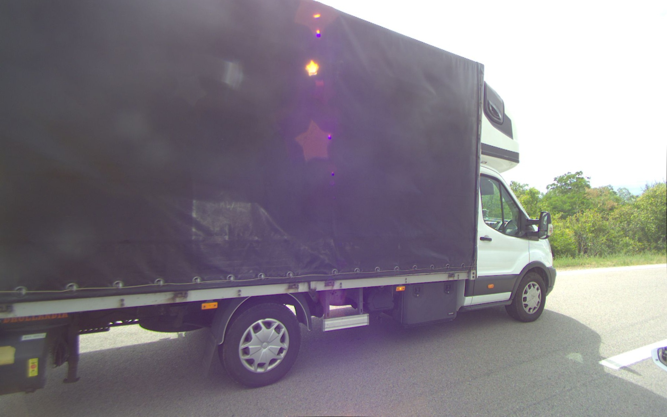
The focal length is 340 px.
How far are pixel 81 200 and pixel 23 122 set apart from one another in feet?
1.66

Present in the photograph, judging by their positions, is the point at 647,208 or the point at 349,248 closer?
the point at 349,248

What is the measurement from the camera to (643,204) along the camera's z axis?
80.4 ft

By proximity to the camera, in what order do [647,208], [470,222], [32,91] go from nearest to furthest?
[32,91]
[470,222]
[647,208]

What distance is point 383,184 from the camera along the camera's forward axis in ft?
10.7

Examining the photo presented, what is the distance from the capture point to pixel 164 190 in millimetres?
2319

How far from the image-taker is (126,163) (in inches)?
86.7

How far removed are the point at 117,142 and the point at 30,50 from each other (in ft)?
1.99

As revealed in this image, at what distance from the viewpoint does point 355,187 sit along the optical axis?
3146 millimetres

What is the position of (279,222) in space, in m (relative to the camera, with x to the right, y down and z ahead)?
(-0.46, 0.09, 2.82)

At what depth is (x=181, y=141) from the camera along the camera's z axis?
7.78 feet

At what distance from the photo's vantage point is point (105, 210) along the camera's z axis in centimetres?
218

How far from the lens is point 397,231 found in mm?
3422

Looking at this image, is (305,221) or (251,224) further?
(305,221)

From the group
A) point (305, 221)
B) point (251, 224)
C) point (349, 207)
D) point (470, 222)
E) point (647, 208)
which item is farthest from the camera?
point (647, 208)

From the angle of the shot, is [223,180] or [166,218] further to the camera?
[223,180]

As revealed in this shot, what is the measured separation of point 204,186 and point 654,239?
2756 cm

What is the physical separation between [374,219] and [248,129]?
1.40 metres

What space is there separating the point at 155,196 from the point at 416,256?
2.45 metres

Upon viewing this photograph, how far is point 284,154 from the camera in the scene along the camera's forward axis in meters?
2.78

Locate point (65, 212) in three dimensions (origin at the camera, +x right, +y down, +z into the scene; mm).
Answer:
(-1620, 9, 2051)

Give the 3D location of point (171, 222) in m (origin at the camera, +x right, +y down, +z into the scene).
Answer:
(-1.14, 0.08, 2.37)

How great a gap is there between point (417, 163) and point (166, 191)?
234cm
